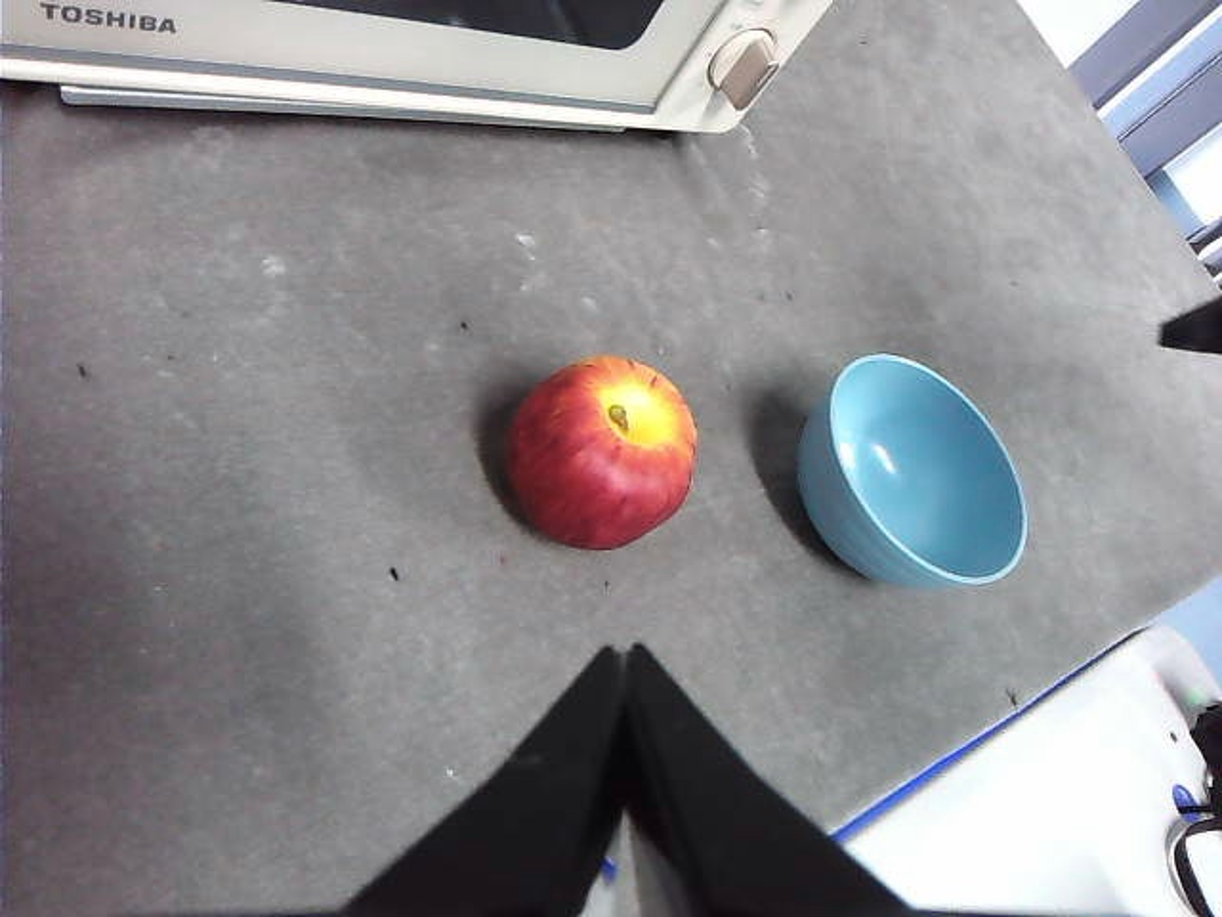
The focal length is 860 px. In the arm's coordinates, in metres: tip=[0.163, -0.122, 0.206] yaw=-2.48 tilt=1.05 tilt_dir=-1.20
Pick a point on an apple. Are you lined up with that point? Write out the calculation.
Apple: at (600, 455)
Going straight down, the gripper lands at: (346, 893)
Error right in the picture ≈ 0.053 m
Error up in the picture ≈ 0.138 m
Picture right, in the arm's axes = (cos(yaw), sin(yaw)) = (cos(-2.48), sin(-2.48)) = (-0.789, -0.614)
Picture up, in the arm's axes = (-sin(yaw), cos(yaw)) = (0.614, -0.789)
Move = error right × picture right + error up × picture up = 0.053 × (-0.789, -0.614) + 0.138 × (0.614, -0.789) = (0.043, -0.141) m
New position = tip + move = (0.163, -0.122) + (0.043, -0.141) = (0.206, -0.263) m
Distance to move = √(0.043² + (-0.141)²) = 0.147 m
Lined up (within 0.02 m)? 0.147 ≥ 0.02, so no
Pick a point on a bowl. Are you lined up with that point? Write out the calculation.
Bowl: at (913, 469)
Going straight down, the gripper lands at: (346, 893)
Error right in the picture ≈ 0.260 m
Error up in the picture ≈ 0.223 m
Picture right, in the arm's axes = (cos(yaw), sin(yaw)) = (cos(-2.48), sin(-2.48)) = (-0.789, -0.614)
Picture up, in the arm's axes = (-sin(yaw), cos(yaw)) = (0.614, -0.789)
Move = error right × picture right + error up × picture up = 0.260 × (-0.789, -0.614) + 0.223 × (0.614, -0.789) = (-0.068, -0.336) m
New position = tip + move = (0.163, -0.122) + (-0.068, -0.336) = (0.095, -0.458) m
Distance to move = √((-0.068)² + (-0.336)²) = 0.343 m
Lined up (within 0.02 m)? 0.343 ≥ 0.02, so no
